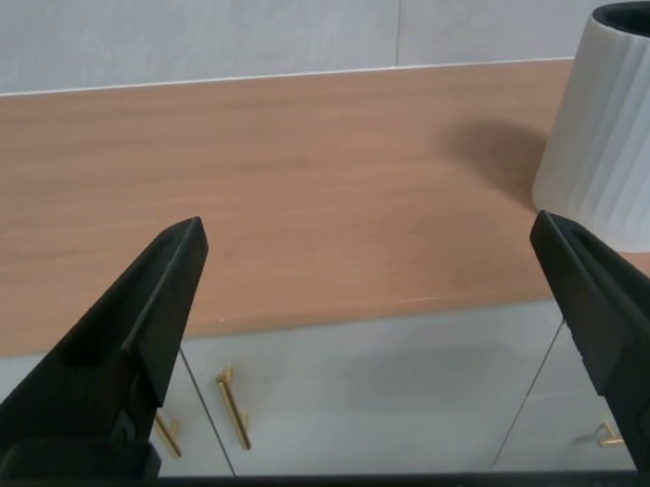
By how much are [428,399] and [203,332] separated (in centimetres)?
29.3

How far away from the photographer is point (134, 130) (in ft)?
2.175

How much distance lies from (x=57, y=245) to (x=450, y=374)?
439 millimetres

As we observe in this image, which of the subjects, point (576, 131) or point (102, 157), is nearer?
point (576, 131)

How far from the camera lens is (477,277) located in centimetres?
40.0

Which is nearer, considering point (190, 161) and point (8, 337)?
point (8, 337)

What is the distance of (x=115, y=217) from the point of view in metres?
0.488

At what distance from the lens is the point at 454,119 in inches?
26.31

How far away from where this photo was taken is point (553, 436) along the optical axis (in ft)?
2.189

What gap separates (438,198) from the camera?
50.0 centimetres

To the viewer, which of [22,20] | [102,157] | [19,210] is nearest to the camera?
[19,210]

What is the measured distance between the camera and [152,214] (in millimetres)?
491

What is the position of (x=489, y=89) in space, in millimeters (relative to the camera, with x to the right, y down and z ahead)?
(288, -270, 759)

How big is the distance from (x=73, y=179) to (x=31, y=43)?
0.365m

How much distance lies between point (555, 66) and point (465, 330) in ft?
2.222

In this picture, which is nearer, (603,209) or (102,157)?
(603,209)

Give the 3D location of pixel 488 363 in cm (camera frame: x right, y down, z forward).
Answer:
(18.0, 13.3, 47.5)

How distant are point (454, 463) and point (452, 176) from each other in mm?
456

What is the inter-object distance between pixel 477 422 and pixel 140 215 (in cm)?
50.6

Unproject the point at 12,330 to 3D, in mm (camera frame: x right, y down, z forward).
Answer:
(-262, 73, 368)

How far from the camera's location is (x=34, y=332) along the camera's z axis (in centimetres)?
36.6

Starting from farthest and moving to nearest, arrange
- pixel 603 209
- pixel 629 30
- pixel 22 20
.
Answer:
pixel 22 20, pixel 603 209, pixel 629 30

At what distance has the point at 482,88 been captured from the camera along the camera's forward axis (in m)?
0.766
